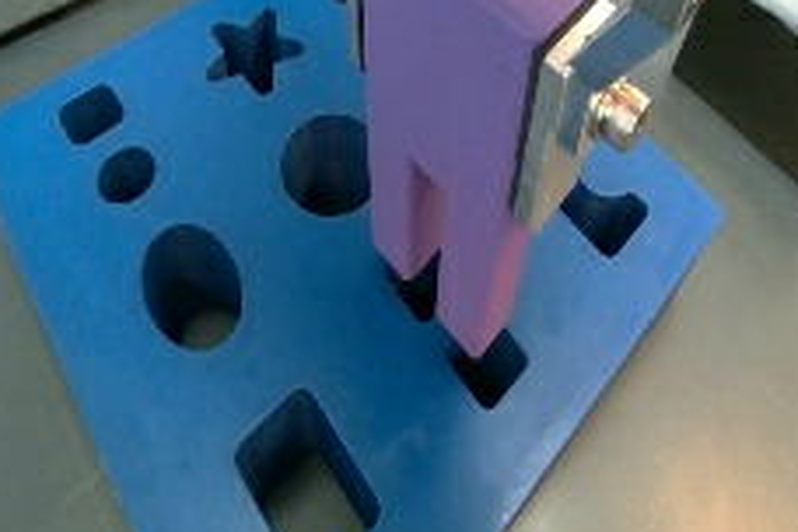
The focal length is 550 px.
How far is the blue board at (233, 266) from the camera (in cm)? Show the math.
Real size ~ 23.9 cm
Edge pixels: (11, 110), (537, 481)
Size in the image = sqrt((537 - 11)**2 + (481 - 110)**2) = 644 px
Distance from the camera = focal length * real size / size in the image = 550 * 23.9 / 644 = 20.4 cm
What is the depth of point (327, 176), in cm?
26.4
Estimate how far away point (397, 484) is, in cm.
17.3
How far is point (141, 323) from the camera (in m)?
0.191
